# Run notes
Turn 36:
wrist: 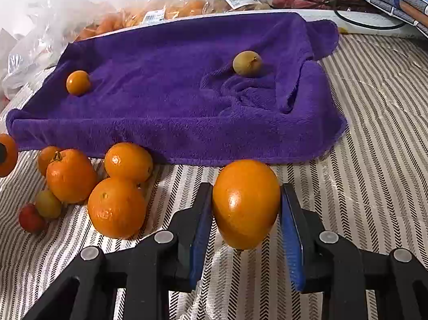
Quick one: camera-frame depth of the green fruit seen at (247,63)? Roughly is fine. 23 centimetres
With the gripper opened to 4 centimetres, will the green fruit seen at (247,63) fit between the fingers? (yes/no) yes
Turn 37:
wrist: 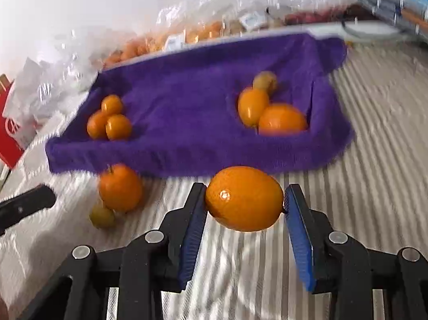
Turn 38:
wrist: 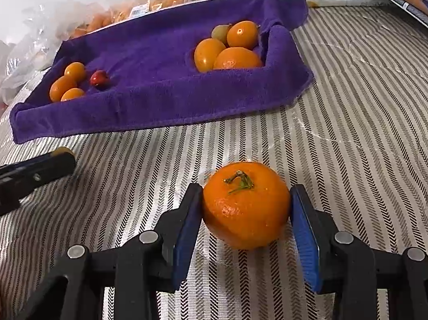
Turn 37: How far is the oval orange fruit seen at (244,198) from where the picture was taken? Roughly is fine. 10 centimetres
